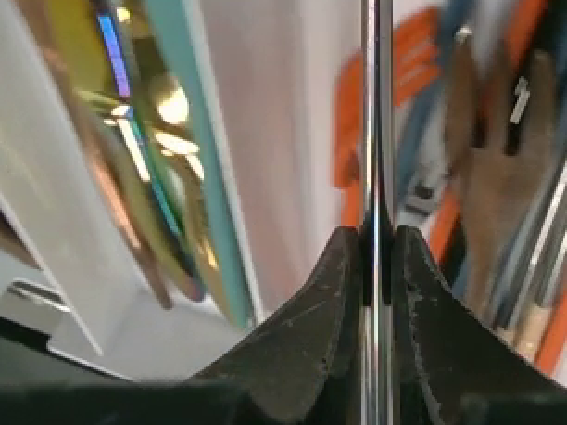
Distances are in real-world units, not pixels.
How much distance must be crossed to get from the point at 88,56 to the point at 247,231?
6.2 cm

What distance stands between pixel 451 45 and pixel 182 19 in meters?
0.06

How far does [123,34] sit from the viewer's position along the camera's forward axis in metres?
0.18

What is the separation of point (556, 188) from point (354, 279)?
7.0 centimetres

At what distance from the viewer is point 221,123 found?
144 millimetres

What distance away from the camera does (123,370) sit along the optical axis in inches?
12.14

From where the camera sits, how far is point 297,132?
18.6cm

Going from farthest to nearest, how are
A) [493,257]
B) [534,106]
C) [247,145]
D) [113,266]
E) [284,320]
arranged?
1. [113,266]
2. [493,257]
3. [247,145]
4. [534,106]
5. [284,320]

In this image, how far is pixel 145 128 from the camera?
0.21 metres

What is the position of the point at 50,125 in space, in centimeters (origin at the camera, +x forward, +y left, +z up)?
(22.7, 6.8, 2.6)

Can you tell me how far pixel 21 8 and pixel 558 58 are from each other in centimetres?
13.2

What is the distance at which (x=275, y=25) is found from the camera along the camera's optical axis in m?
0.15

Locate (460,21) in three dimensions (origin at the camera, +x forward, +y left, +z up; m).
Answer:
(0.134, -0.034, 0.037)

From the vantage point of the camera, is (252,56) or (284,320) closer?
(284,320)

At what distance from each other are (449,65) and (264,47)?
0.126ft

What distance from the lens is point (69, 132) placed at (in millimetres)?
233

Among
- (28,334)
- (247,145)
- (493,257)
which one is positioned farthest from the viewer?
(28,334)

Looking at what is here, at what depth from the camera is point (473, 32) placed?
135 millimetres

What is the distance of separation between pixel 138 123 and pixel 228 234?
0.04 metres

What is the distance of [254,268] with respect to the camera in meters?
0.20

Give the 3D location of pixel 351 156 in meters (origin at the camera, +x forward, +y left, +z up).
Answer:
(0.171, -0.016, 0.013)

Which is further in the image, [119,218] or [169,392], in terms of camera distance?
[119,218]

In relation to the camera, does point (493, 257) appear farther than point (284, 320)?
Yes
